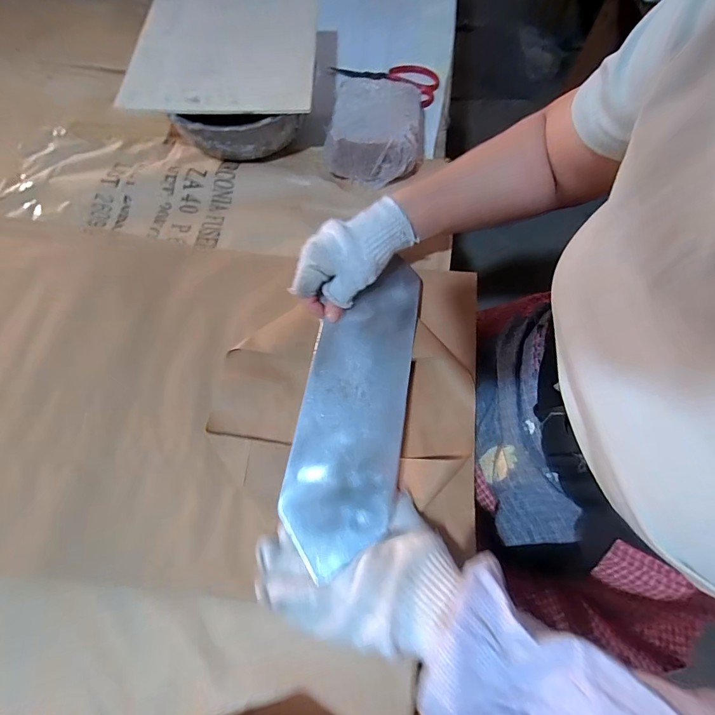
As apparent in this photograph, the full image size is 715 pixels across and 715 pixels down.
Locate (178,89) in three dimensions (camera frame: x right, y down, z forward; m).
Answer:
(-0.222, -0.333, 0.459)

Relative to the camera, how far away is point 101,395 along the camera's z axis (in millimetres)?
373

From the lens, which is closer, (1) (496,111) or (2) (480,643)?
(2) (480,643)

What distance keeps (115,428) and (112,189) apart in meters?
0.341

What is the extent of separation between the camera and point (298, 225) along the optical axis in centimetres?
48.1

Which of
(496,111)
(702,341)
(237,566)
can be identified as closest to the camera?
(702,341)

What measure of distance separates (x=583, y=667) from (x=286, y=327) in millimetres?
361

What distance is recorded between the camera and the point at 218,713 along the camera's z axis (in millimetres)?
288

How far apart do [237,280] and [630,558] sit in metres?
0.483

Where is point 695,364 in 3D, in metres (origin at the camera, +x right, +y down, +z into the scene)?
(0.165, 0.004, 0.180)

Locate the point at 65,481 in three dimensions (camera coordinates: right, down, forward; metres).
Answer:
(-0.269, 0.114, 0.340)

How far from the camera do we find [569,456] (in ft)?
0.951

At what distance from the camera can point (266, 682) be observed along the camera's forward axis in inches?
11.69

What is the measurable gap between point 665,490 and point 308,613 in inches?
10.34

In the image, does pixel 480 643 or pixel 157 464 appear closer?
pixel 480 643

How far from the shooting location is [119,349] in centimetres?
39.2

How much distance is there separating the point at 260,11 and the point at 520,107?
162.8 centimetres

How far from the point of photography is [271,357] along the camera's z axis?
1.300 ft

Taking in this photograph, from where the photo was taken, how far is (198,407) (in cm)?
37.0

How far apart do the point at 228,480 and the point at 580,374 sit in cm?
30.5

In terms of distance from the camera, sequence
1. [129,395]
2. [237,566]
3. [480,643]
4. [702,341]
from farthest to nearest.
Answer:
1. [129,395]
2. [237,566]
3. [480,643]
4. [702,341]

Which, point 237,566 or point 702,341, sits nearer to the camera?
point 702,341

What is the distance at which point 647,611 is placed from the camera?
0.343 meters
